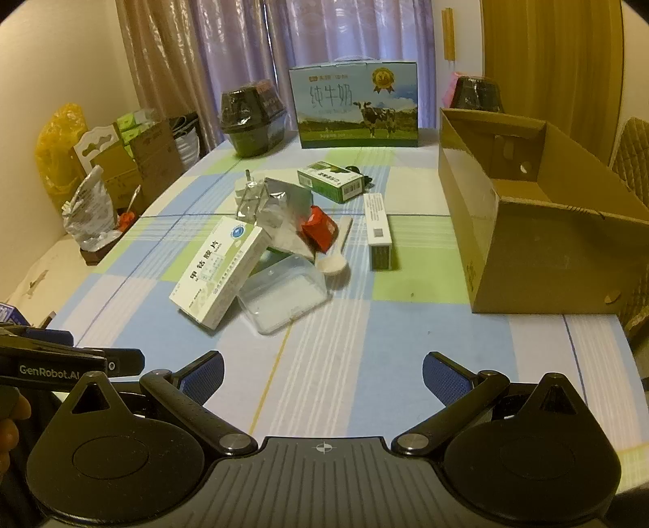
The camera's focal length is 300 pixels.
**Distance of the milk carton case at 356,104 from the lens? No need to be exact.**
0.57 metres

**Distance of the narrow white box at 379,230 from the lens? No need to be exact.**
0.34 metres

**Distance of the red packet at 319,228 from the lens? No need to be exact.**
0.38 metres

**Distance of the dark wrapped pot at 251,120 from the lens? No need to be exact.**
0.60 metres

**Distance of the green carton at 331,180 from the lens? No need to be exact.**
0.47 metres

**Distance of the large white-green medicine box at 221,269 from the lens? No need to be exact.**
0.31 metres

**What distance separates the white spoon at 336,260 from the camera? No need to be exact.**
0.36 metres

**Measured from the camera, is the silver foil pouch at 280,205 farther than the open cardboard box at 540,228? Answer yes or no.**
yes

